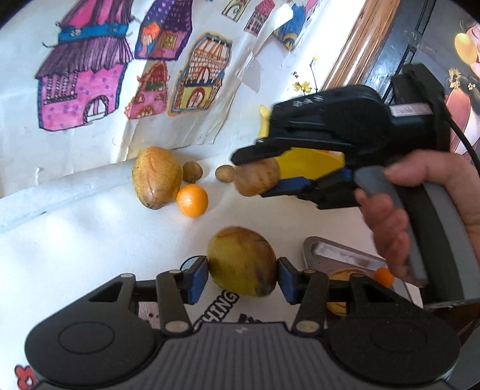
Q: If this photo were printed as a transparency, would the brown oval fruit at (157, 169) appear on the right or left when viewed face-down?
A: Right.
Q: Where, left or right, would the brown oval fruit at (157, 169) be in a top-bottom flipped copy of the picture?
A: Left.
